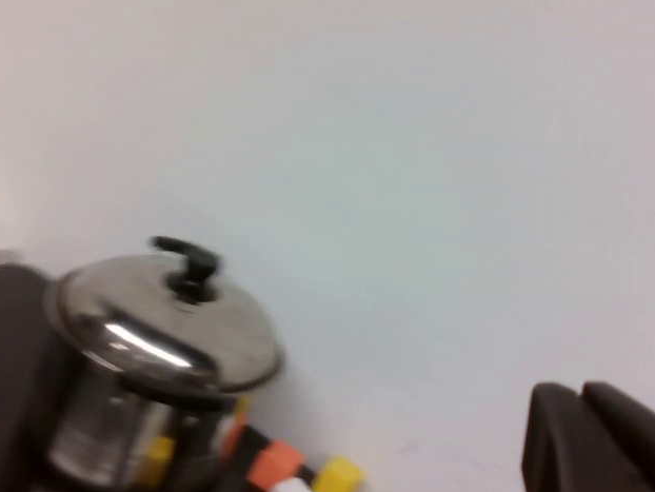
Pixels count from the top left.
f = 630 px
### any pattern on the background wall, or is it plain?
plain, no pattern

### depth check: the spot at pixel (512, 303) vs the spot at pixel (361, 479), which is farther
Return JSON.
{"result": "spot at pixel (361, 479)"}

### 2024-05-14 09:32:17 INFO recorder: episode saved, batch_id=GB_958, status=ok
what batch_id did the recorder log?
GB_958

### Identify the one closer to the camera: the spot at pixel (415, 109) or the covered pot @ (104, 429). Return JSON.
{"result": "covered pot @ (104, 429)"}

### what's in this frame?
A shiny metal pot with its lid on sits at the lower left against a plain pale wall, with some small colorful blocky things beside it and dark shapes at the frame edges.

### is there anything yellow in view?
Yes, there's a yellow blocky piece near the bottom.

